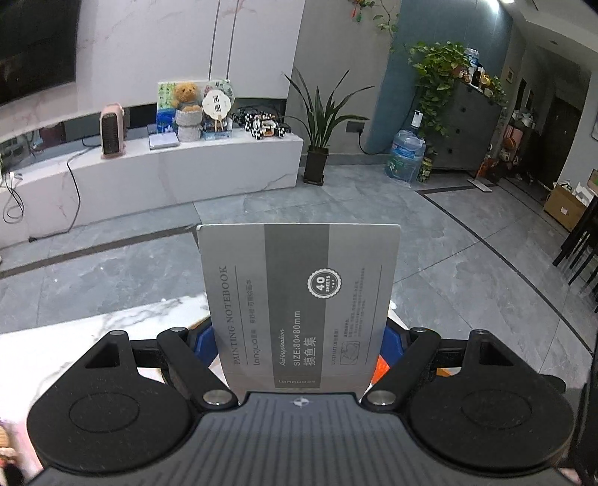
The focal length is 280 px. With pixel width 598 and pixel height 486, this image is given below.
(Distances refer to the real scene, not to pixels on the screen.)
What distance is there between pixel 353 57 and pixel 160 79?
1.22 metres

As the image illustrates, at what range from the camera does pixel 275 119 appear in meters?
1.48

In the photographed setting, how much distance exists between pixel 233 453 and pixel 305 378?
0.08 m

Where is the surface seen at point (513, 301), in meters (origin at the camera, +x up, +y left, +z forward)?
(-0.284, -1.160, 1.173)

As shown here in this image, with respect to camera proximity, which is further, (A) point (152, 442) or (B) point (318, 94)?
(B) point (318, 94)

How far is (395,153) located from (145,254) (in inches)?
72.03

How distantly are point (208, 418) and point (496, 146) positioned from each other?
14.273 ft

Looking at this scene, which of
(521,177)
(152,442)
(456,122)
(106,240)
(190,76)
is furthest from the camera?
(521,177)

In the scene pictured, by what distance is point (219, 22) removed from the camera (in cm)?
103.2

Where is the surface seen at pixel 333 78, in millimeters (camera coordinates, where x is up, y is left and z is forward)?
(1125, -221, 1584)

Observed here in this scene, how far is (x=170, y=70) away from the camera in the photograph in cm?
108.7

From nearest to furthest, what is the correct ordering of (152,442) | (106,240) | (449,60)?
(152,442) < (106,240) < (449,60)

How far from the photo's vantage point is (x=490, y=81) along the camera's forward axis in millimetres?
2019

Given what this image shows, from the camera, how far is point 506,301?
1165 mm

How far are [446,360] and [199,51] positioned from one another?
156.3 cm

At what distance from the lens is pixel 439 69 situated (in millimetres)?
1655

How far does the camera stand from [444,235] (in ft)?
5.08

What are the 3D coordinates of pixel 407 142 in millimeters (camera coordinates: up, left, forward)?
(804, -805, 1875)

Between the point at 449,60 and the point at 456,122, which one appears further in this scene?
the point at 456,122

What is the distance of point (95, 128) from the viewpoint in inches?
42.51

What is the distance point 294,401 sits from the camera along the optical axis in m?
0.06

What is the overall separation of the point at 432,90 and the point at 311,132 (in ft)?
3.90

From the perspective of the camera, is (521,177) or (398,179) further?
(521,177)
